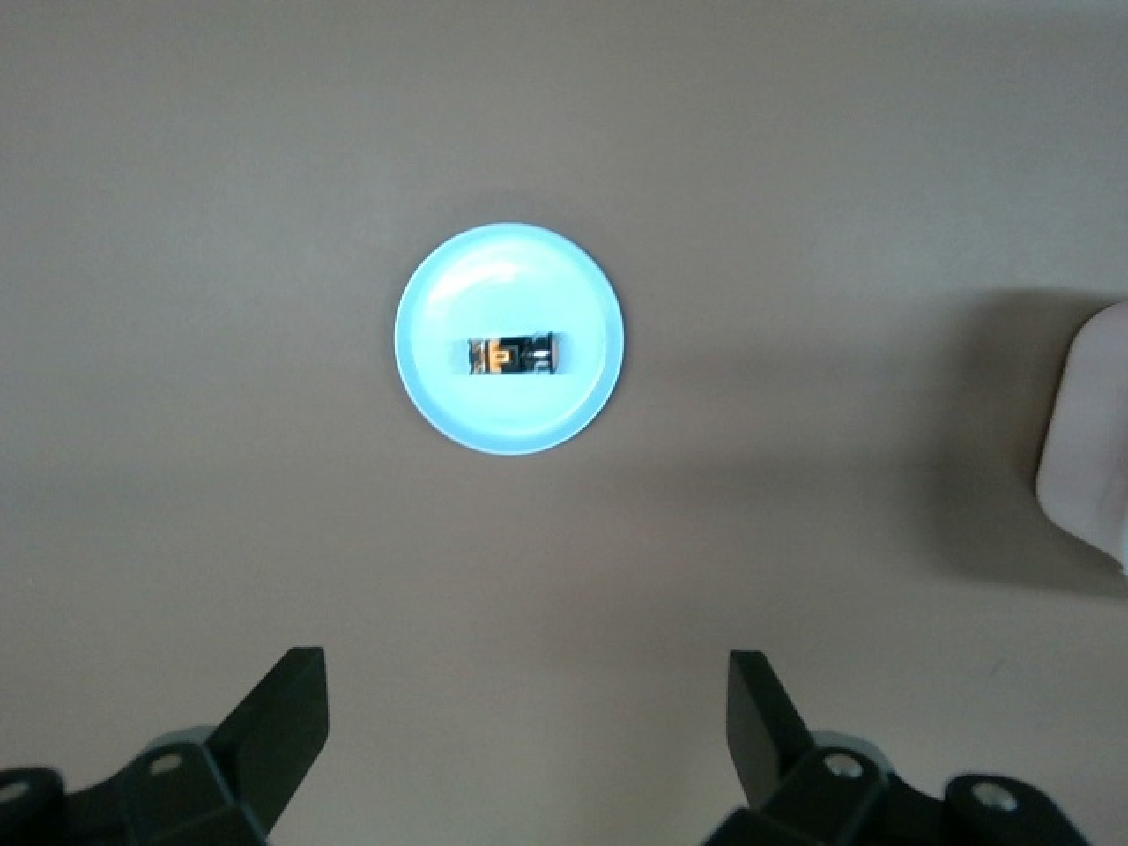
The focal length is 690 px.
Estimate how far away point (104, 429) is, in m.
0.59
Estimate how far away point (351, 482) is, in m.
0.59
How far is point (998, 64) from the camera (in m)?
0.53
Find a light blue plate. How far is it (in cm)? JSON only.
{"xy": [503, 281], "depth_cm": 55.8}
